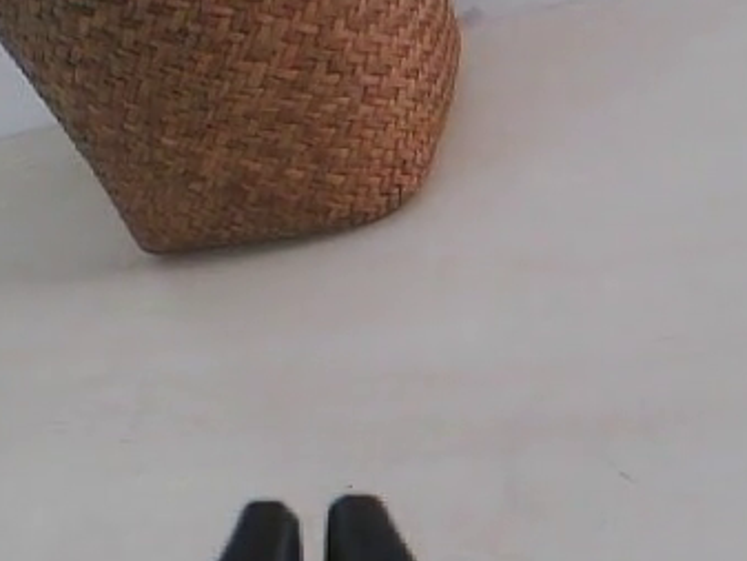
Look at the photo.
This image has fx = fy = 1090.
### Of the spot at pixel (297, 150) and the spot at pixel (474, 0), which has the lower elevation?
the spot at pixel (474, 0)

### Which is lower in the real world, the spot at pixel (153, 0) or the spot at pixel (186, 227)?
the spot at pixel (186, 227)

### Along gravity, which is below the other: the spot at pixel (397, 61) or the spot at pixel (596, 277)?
the spot at pixel (596, 277)

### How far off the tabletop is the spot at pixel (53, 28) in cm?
about 15.0 cm

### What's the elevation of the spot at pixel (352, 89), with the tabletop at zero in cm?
about 7.4 cm

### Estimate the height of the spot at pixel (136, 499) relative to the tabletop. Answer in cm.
about 0.0 cm

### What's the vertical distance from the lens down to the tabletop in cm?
about 27.2 cm

